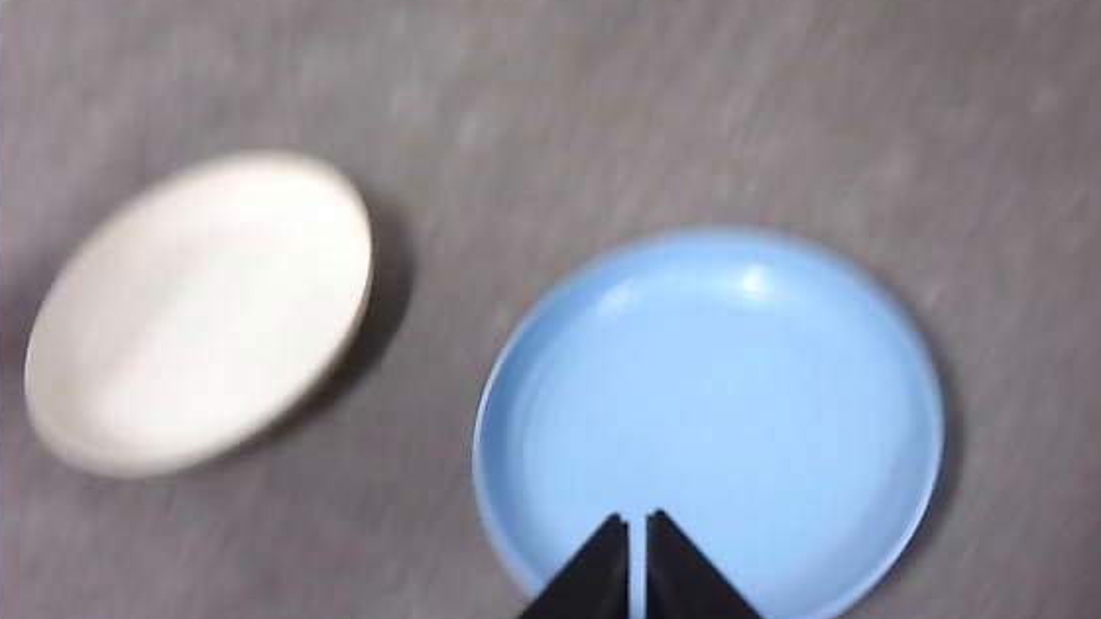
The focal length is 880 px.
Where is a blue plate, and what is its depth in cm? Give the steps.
Pixel: (724, 380)
Edge pixels: (475, 451), (942, 421)
Size in the image = √((942 − 475)² + (451 − 421)²) = 468 px
Physical size ≈ 20.1 cm
Depth = focal length × physical size / size in the image = 880 × 20.1 / 468 = 37.8 cm
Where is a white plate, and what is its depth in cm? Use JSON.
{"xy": [213, 301], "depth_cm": 50.3}
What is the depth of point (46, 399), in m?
0.462
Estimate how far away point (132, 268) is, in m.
0.521
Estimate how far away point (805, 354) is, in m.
0.409
